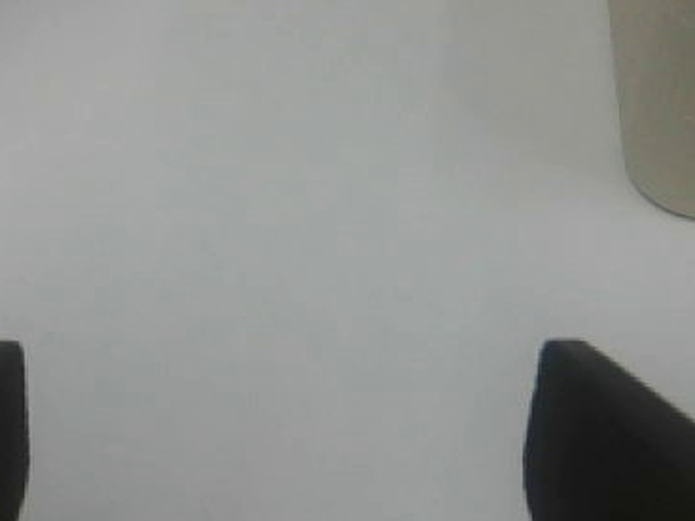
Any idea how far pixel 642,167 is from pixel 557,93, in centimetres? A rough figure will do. Roughly 7 cm.
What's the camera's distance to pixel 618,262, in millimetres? Roughly 421 mm.
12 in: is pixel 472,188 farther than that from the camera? Yes.
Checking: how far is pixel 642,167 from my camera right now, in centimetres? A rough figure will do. Roughly 43 cm.
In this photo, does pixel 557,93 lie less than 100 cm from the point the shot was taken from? Yes.
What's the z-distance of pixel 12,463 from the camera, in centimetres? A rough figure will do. Roughly 11 cm.
